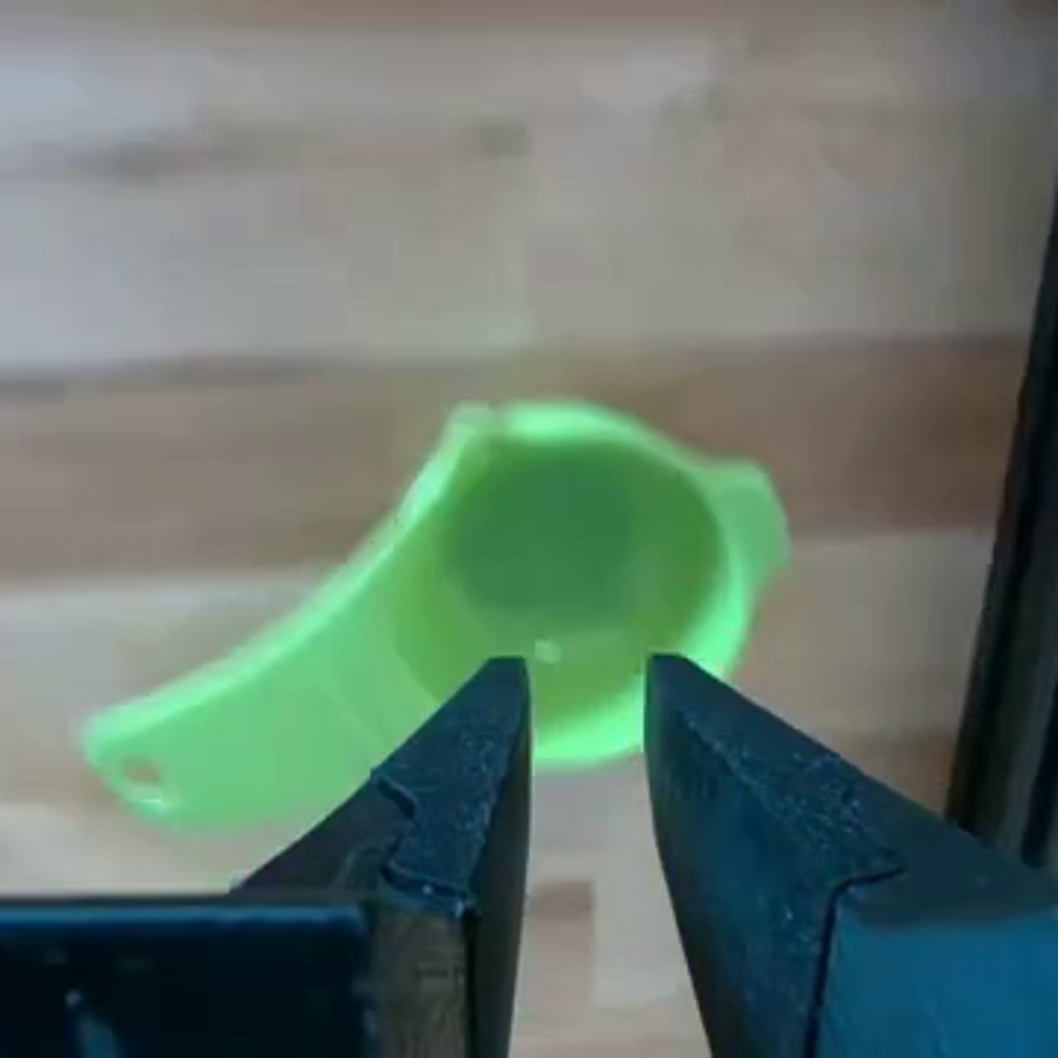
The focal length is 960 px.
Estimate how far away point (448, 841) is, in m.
0.064
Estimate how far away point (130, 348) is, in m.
0.179
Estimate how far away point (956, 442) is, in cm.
20.6
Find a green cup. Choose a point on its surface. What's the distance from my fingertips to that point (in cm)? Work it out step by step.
Where the fingertips would meet: at (596, 694), depth ≈ 10.9 cm
Green cup: at (577, 553), depth ≈ 18.2 cm
Forward = object depth − fingertip depth = 18.2 − 10.9 = 7.3 cm
Right of the fingertips ≈ 0.3 cm
Down from the fingertips ≈ -1.4 cm
Total distance = √(forward² + right² + down²) = √(7.3² + 0.3² + (-1.4)²) = 7.4 cm
